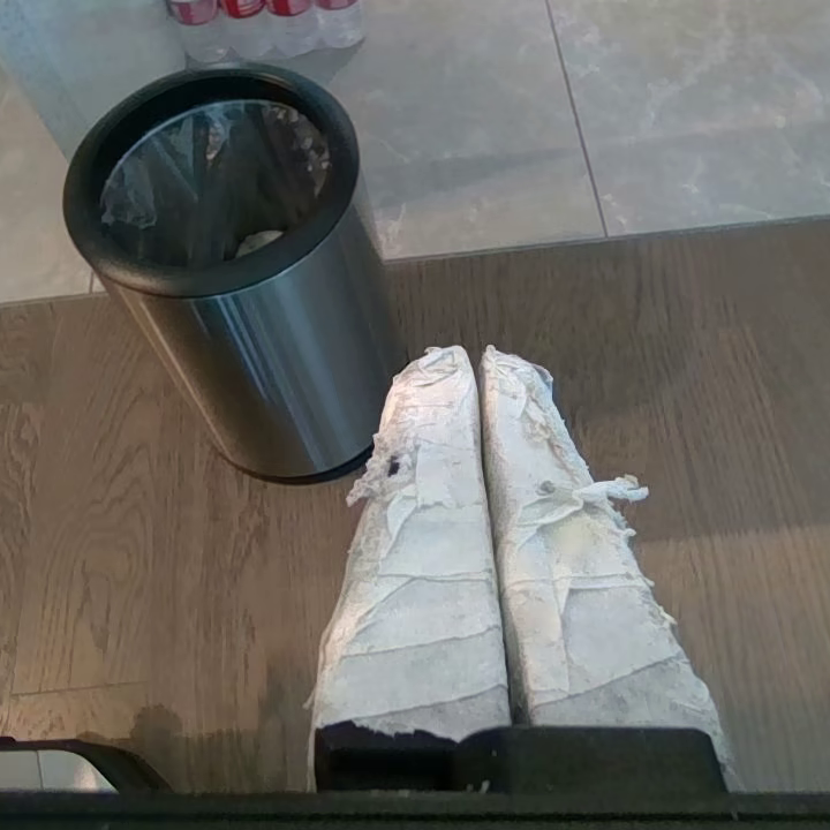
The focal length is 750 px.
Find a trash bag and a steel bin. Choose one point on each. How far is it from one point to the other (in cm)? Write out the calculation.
Trash bag: at (209, 173), depth ~ 63.6 cm
Steel bin: at (257, 333), depth ~ 54.3 cm
Difference across the image ~ 16.0 cm
Depth difference = 63.6 - 54.3 = 9.3 cm
Distance = sqrt(difference across the image**2 + depth difference**2) = sqrt(16.0**2 + 9.3**2) = 18.5 cm
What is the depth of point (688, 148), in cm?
96.5
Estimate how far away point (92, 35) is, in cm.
69.5
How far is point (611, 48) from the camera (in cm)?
104.7
